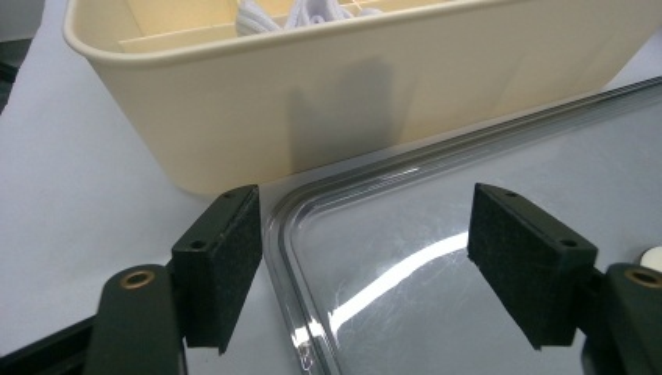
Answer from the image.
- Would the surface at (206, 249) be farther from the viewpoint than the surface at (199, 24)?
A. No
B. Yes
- A. No
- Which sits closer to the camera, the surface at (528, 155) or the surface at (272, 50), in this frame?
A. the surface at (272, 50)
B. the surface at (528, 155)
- A. the surface at (272, 50)
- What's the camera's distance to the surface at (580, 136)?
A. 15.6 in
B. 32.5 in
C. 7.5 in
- C. 7.5 in
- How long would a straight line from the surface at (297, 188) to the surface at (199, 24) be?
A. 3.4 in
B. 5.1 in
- B. 5.1 in
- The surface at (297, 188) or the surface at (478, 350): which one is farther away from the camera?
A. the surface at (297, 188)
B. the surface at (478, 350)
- A. the surface at (297, 188)
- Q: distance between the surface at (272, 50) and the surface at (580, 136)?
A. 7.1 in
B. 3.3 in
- A. 7.1 in
